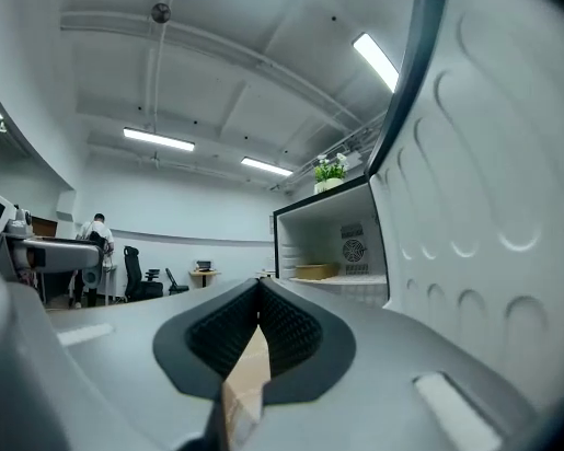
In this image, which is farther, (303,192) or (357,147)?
(303,192)

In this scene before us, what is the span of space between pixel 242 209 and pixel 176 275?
2245 mm

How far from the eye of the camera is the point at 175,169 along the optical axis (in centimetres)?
325.8

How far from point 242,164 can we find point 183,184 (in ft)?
4.995

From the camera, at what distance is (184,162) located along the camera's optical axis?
310.5cm

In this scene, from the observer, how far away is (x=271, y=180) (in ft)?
14.528

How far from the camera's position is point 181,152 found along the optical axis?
2993 mm

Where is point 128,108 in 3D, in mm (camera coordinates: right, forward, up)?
(-2689, 1727, 1998)

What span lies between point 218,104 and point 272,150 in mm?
1610

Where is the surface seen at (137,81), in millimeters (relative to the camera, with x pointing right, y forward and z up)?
(-2152, 1345, 2128)

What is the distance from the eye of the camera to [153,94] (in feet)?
5.412

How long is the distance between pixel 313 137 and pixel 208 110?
2.214m

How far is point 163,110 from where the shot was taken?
6.567 feet

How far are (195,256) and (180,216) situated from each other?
974 mm

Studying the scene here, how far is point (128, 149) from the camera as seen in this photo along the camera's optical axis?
2.377 metres

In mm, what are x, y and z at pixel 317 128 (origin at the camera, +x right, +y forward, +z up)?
(757, 3001, 1936)

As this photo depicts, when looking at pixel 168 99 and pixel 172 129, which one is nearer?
pixel 168 99

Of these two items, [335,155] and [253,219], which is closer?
[335,155]

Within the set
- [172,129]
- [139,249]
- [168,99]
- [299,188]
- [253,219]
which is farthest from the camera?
[299,188]

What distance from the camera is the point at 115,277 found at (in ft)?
7.708

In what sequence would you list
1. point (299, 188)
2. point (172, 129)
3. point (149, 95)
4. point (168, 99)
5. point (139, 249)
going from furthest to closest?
point (299, 188) → point (139, 249) → point (172, 129) → point (168, 99) → point (149, 95)

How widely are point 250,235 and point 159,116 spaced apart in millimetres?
3416

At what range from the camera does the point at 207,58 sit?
1.299 meters
